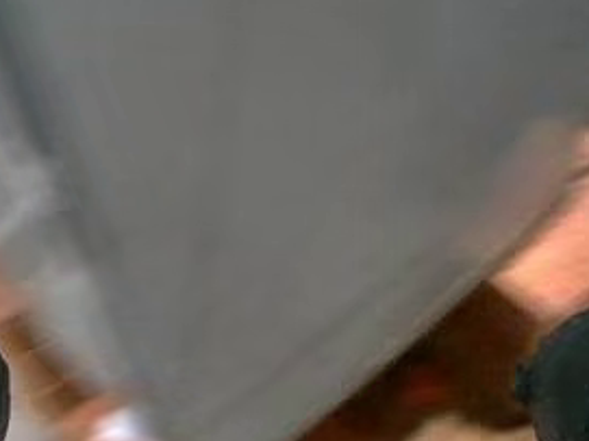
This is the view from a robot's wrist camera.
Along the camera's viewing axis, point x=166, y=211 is 398 mm out.
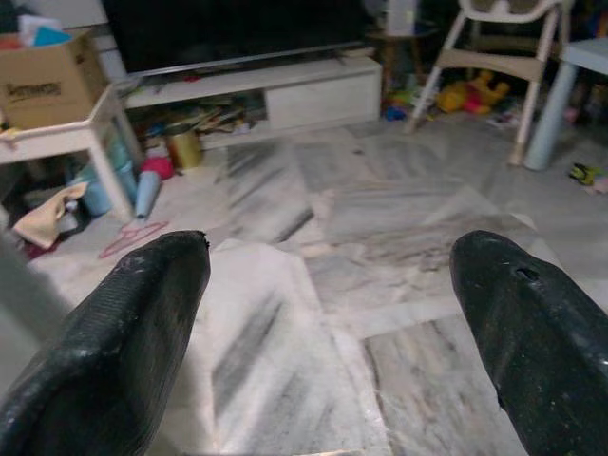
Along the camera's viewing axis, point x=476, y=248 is 88 mm out.
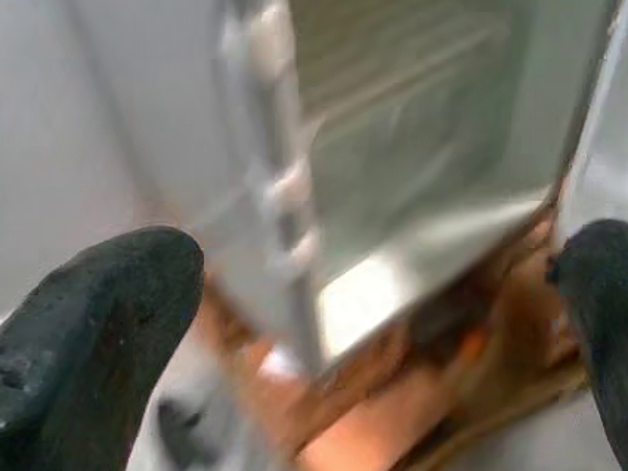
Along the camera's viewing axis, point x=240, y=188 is 487 mm out.
